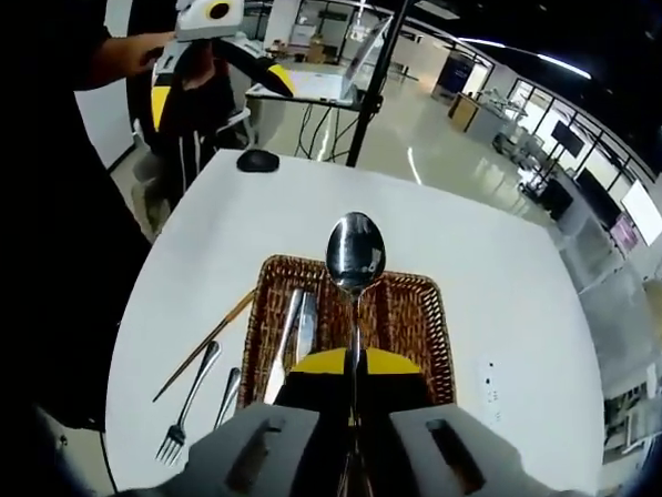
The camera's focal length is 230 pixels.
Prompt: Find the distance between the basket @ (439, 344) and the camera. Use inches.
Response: 11.1 inches.

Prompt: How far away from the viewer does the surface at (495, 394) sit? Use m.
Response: 0.264 meters.

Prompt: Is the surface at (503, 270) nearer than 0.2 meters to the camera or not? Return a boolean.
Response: False

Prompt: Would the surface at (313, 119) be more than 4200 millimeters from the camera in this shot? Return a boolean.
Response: False

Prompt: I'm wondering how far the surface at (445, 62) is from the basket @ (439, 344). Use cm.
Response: 708.2 centimeters.

